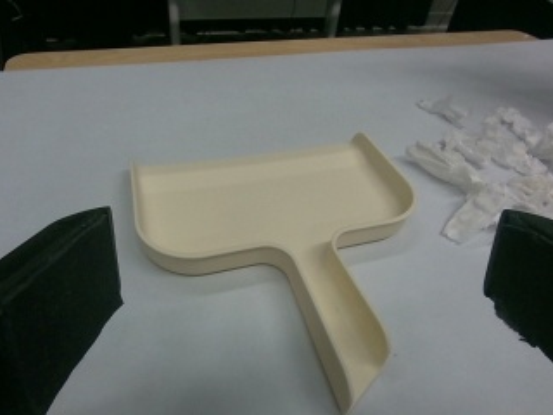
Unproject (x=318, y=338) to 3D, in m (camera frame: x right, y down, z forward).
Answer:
(0.019, 0.060, 0.173)

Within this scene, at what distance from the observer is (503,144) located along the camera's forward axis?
319mm

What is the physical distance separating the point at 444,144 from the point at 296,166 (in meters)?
0.14

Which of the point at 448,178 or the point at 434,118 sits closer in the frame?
the point at 448,178

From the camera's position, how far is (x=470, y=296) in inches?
8.25

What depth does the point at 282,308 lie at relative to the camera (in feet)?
0.63

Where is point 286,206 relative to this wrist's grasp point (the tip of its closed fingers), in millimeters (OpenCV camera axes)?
(0, -8, 132)

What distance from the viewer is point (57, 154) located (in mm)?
266

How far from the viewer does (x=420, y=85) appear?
0.41 metres

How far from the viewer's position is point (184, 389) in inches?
6.25

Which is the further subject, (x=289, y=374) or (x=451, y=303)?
(x=451, y=303)

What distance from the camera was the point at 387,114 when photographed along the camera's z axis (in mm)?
353

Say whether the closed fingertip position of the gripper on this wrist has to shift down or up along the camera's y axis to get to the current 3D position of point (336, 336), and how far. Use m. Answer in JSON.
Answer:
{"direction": "down", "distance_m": 0.055}

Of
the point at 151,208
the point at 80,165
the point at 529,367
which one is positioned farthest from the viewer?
the point at 80,165

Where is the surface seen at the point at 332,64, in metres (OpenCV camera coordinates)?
(0.064, -0.163, 0.431)

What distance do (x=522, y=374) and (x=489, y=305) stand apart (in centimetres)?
3.7

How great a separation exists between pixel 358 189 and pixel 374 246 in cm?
5.1

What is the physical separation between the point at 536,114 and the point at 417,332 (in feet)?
1.04

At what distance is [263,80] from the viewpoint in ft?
1.26

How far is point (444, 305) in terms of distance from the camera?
0.20 m

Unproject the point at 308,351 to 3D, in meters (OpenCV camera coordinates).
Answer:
(0.015, 0.068, 0.177)

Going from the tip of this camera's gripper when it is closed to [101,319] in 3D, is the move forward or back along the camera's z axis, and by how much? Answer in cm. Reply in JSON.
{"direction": "back", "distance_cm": 3.7}

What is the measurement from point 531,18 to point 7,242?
1.47m

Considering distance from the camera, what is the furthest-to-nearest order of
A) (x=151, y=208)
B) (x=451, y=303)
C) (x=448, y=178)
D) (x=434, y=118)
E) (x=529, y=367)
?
(x=434, y=118) → (x=448, y=178) → (x=151, y=208) → (x=451, y=303) → (x=529, y=367)

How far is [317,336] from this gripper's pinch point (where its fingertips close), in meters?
0.08

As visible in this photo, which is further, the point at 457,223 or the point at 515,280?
the point at 457,223
